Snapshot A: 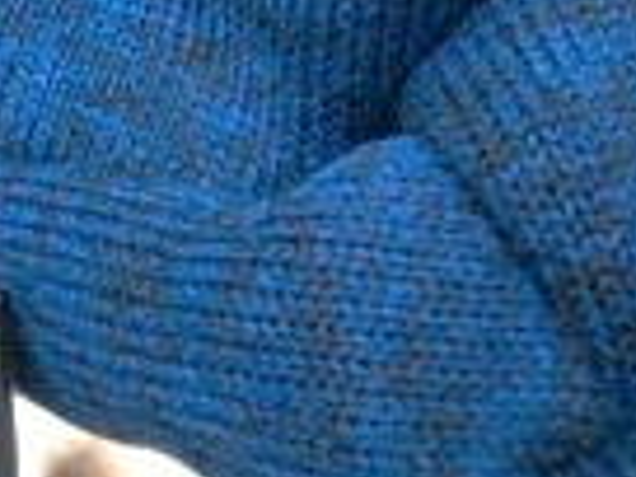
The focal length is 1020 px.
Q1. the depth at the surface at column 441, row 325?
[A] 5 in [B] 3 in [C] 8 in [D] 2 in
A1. [B] 3 in

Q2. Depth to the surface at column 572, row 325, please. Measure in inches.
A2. 3 in

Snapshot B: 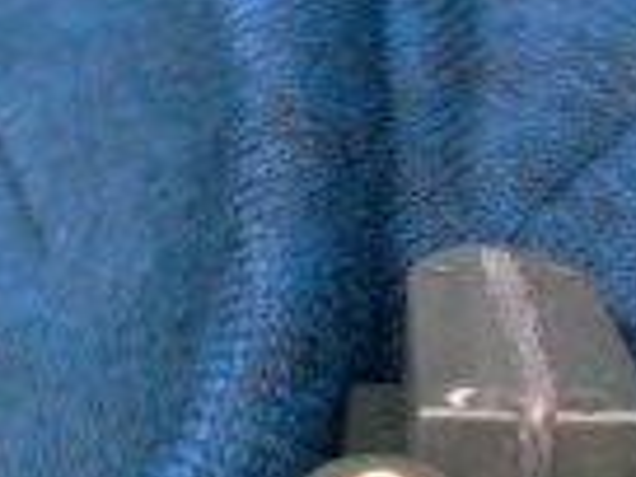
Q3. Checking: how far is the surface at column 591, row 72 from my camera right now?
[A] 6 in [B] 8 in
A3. [A] 6 in

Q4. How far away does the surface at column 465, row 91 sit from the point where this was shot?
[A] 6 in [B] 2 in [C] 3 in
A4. [A] 6 in

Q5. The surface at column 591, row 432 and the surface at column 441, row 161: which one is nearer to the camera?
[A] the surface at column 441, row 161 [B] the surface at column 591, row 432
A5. [B] the surface at column 591, row 432

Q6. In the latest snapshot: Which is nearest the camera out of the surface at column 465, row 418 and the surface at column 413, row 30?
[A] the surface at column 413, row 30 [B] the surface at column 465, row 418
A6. [B] the surface at column 465, row 418

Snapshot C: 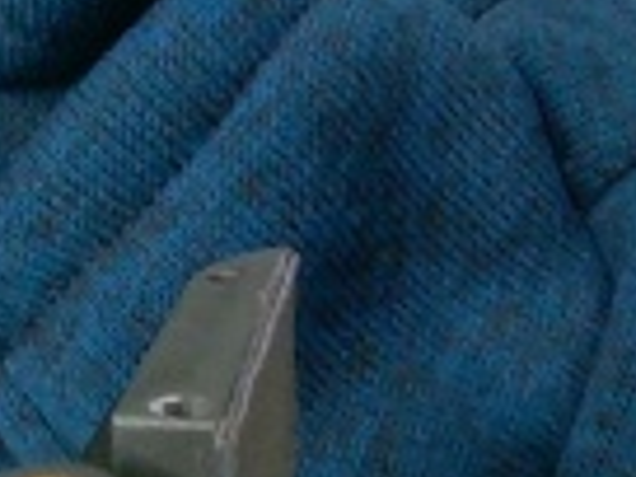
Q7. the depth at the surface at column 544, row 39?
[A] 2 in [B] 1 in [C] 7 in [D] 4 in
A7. [C] 7 in

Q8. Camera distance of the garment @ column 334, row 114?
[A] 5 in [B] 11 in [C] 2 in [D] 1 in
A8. [A] 5 in

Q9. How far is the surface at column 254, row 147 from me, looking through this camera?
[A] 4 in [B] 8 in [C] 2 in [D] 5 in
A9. [D] 5 in

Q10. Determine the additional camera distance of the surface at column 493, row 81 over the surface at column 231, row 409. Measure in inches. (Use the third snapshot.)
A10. 3 in

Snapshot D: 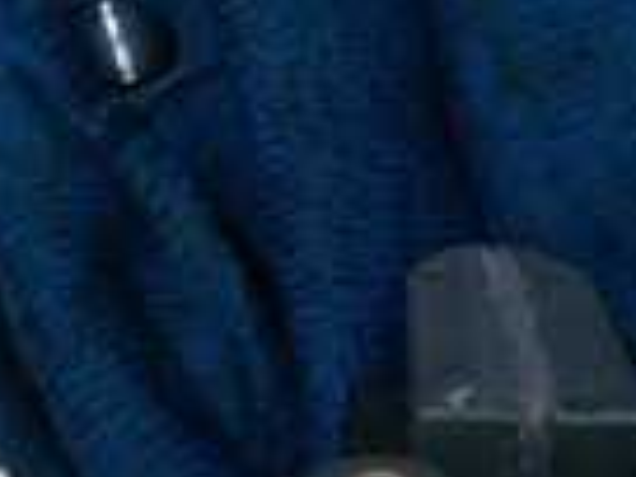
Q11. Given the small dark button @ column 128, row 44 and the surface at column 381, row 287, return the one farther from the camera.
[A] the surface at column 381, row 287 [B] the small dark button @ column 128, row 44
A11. [B] the small dark button @ column 128, row 44

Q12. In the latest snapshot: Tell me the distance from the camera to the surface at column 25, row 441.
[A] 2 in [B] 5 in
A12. [B] 5 in

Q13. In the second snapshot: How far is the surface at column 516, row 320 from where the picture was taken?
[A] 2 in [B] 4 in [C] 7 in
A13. [B] 4 in

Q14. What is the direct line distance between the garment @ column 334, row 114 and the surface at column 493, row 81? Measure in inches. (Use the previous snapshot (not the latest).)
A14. 1 in

